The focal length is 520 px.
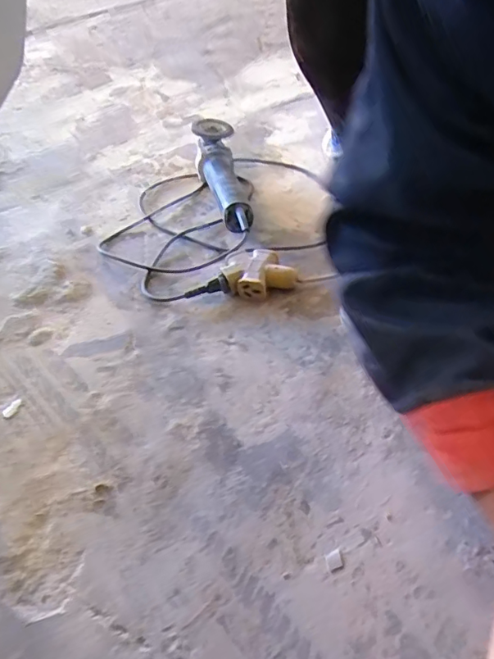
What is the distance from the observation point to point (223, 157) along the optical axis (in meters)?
1.07

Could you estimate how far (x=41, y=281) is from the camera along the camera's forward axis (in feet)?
3.00

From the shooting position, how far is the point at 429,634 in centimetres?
46.5

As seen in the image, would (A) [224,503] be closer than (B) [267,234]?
Yes

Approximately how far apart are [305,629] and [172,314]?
47.2cm

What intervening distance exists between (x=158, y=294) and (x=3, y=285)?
0.30 metres

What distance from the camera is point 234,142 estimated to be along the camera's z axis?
1171mm

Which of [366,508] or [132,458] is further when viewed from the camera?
[132,458]

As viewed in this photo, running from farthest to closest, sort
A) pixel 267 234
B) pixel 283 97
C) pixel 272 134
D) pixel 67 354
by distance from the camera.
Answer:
pixel 283 97 → pixel 272 134 → pixel 267 234 → pixel 67 354

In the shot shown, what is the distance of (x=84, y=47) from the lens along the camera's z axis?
2.00 meters

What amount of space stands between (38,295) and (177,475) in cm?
44.6

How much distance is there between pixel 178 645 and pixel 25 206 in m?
0.94

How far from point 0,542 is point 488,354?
54.3 cm

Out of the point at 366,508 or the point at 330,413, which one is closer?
the point at 366,508

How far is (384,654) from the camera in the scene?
460mm

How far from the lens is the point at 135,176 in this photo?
3.836ft

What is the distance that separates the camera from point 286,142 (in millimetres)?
1224

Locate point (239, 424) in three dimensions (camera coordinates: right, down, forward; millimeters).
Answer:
(-9, 118, 656)

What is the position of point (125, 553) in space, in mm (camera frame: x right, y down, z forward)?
(-126, 233, 558)

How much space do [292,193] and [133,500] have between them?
0.68 meters

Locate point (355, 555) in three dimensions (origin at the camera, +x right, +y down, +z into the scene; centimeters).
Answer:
(10.9, 22.4, 52.5)

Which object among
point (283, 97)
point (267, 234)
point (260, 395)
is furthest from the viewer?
point (283, 97)

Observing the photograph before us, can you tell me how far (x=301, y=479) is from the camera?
0.59 m
